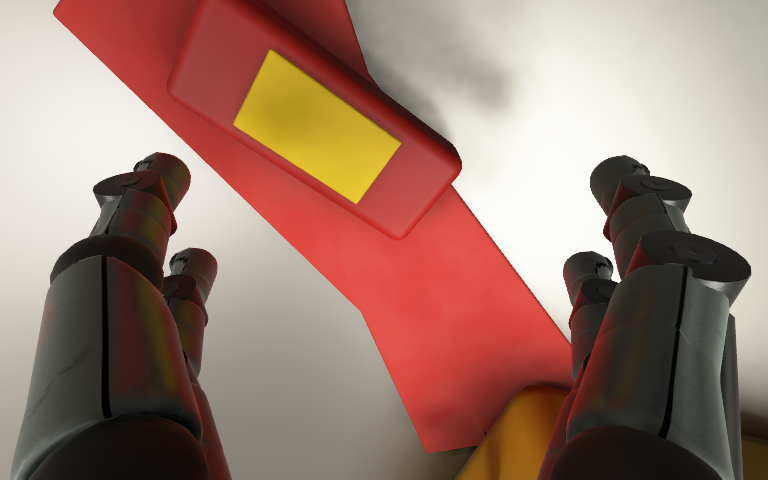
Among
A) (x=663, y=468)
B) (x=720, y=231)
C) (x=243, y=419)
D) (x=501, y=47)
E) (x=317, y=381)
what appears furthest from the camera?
(x=243, y=419)

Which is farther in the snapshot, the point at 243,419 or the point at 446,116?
the point at 243,419

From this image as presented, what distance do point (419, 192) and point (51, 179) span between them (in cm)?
19.6

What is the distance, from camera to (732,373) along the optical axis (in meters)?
0.06

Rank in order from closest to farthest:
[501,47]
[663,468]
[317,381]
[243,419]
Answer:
[663,468] < [501,47] < [317,381] < [243,419]

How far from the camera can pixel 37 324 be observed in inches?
10.03

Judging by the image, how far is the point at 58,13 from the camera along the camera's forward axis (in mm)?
159

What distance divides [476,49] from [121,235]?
152mm

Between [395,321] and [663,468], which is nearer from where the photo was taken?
[663,468]

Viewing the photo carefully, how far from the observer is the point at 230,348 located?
0.26 meters

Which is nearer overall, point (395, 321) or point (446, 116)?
point (446, 116)

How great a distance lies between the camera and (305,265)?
22.4cm

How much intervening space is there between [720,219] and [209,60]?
0.26m

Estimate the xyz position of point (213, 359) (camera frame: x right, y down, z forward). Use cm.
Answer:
(-11.9, 8.3, 26.6)

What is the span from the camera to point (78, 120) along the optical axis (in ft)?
0.61

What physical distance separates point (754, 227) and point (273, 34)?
0.837ft

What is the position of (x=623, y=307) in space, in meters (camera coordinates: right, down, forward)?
(0.040, 0.011, 0.064)

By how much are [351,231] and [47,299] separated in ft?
0.48

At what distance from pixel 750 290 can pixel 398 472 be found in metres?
0.28

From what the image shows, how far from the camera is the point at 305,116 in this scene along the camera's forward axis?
15.0cm

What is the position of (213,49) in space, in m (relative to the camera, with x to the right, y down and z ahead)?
(-0.063, -0.071, 0.141)

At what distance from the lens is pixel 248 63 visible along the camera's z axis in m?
0.14

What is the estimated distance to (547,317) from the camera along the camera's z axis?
0.23 m
